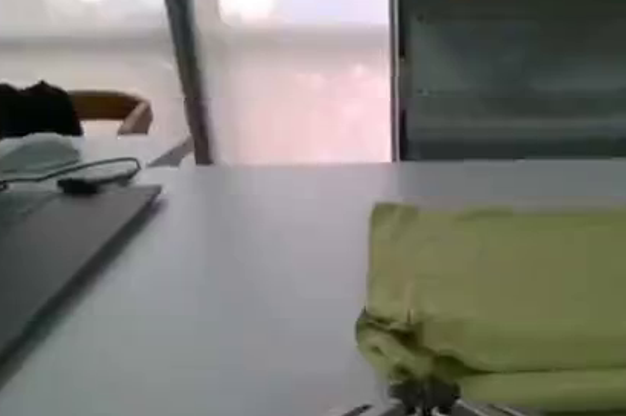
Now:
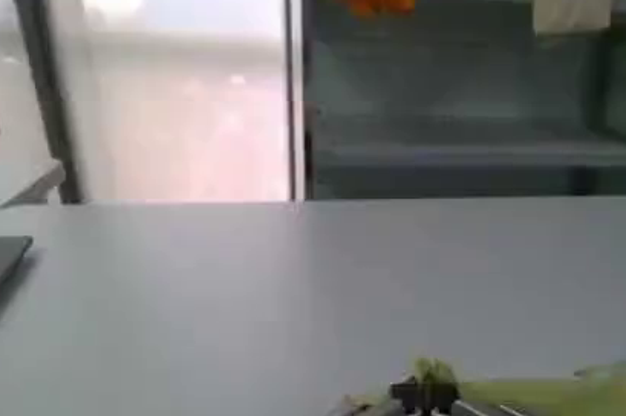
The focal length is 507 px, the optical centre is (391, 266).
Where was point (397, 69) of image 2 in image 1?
[499, 45]
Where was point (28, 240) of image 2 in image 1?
[158, 188]
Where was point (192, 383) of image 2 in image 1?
[260, 285]
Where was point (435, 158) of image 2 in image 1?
[530, 131]
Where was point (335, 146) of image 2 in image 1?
[433, 120]
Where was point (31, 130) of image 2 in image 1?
[177, 119]
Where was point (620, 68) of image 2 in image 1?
out of view
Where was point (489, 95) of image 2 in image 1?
[596, 67]
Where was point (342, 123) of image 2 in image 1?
[442, 100]
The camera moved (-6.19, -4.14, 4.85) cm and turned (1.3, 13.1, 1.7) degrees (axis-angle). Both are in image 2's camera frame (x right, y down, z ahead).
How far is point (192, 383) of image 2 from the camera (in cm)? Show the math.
Same point in image 1: (260, 285)
Lens distortion: small
Corrected for the turn = (260, 285) rotated by (-1.3, -13.1, -1.7) degrees = (127, 305)
Disparity in y = 305 − 383 = -78 px
Pixels from centre = 305 − 266 = 39 px
Depth = (focal length × move down − pixels from centre × move ahead) / disparity = (507 × (-4.14) − 39 × 4.85) / (-78) = (-2098.98 − 189.15) / (-78) = -2288.13 / (-78) = 29.3 cm
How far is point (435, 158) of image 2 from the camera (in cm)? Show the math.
Same point in image 1: (530, 131)
Lens distortion: small
Corrected for the turn = (530, 131) rotated by (-1.3, -13.1, -1.7) degrees = (407, 145)
Disparity in x = 407 − 435 = -28 px
Pixels from centre = 407 − 391 = 16 px
Depth = (focal length × move right − pixels from centre × move ahead) / disparity = (507 × (-6.19) − 16 × 4.85) / (-28) = (-3138.33 − 77.6) / (-28) = -3215.93 / (-28) = 114.9 cm
